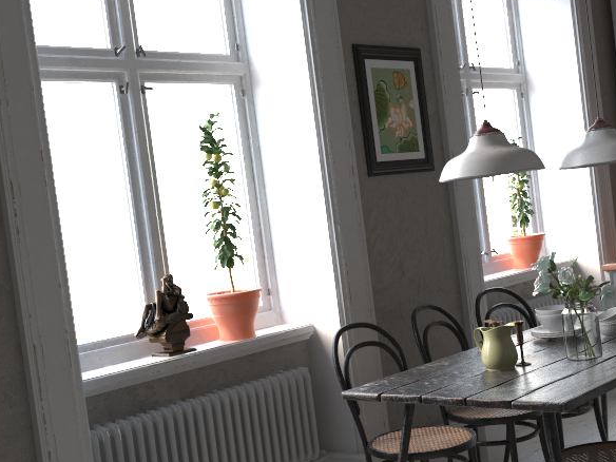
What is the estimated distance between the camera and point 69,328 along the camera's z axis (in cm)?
312

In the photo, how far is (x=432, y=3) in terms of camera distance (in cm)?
481

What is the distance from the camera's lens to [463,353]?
3.99 metres

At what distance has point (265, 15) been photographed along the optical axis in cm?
428

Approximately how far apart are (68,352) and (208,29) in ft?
21.0

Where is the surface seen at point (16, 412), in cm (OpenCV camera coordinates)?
(-94, 59, 298)

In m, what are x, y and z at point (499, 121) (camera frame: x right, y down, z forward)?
(2.58, -1.47, 12.74)

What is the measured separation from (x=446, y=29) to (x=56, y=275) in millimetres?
2657

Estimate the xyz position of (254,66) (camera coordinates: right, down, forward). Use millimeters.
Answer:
(-248, -760, 4357)

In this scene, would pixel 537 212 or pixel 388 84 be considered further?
pixel 537 212

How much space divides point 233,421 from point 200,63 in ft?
5.17

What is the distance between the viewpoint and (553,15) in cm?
604

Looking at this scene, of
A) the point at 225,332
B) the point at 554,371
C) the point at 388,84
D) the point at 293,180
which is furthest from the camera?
the point at 388,84

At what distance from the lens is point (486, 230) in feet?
18.8

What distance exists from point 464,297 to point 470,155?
1.66 metres

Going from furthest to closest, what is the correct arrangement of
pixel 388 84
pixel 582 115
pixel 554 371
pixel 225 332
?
pixel 582 115, pixel 388 84, pixel 225 332, pixel 554 371

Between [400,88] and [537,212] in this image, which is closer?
[400,88]

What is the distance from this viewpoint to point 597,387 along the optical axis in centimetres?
303

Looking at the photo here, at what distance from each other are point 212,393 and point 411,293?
1.24 m

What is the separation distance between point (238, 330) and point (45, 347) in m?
1.09

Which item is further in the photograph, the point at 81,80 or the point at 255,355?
the point at 255,355

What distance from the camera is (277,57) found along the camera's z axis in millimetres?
4250

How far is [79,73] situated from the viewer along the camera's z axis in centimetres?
373
